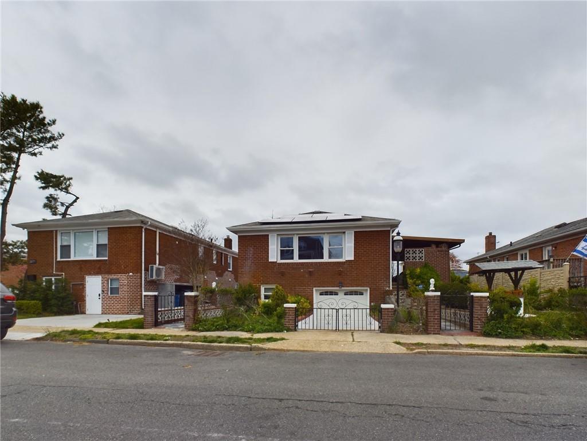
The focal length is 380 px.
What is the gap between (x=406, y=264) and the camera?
66.9ft

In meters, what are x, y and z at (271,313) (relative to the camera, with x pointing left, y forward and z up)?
(0.83, 14.38, -3.51)

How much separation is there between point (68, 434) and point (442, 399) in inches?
189

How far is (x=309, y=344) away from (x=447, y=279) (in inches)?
486

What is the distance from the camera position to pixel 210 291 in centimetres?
1441

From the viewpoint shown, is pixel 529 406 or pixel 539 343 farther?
pixel 539 343

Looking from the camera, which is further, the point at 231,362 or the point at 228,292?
the point at 228,292

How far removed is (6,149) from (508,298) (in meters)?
29.5

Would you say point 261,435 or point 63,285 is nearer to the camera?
point 261,435

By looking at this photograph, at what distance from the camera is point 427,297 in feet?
38.2

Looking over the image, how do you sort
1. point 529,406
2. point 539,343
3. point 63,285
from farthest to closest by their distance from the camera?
point 63,285 > point 539,343 > point 529,406

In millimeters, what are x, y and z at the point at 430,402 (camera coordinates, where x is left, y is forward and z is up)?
(-1909, 5305, -2531)

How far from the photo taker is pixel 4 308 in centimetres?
1035

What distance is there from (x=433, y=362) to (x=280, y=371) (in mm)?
3401

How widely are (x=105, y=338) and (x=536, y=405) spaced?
10.9m

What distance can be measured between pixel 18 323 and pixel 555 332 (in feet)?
62.0

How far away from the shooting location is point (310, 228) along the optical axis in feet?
60.5

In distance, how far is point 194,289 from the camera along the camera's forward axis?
51.3 ft

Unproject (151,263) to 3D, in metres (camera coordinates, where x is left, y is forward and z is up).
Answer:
(8.02, 21.56, -2.41)

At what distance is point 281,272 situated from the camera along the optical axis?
18.8m

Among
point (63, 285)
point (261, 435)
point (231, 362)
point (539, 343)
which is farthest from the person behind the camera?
point (63, 285)

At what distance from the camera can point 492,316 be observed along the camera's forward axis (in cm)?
1157

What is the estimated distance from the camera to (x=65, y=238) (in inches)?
862
